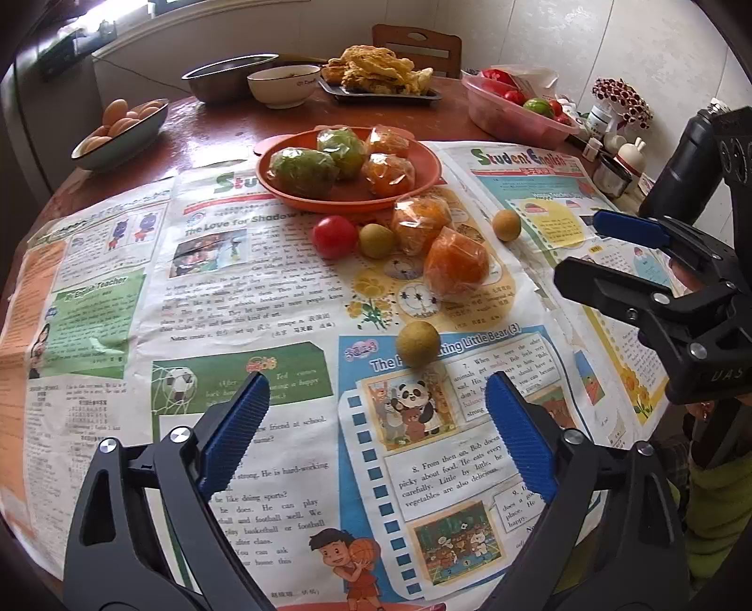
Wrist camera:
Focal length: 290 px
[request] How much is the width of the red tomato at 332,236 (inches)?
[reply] 1.1 in
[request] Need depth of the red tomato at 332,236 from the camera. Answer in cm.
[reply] 17.2 cm
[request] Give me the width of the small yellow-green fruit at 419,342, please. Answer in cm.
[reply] 2.2 cm
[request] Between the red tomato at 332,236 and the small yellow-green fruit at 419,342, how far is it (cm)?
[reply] 8.2 cm
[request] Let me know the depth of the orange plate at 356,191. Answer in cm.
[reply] 22.5 cm
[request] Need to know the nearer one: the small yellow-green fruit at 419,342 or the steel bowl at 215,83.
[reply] the small yellow-green fruit
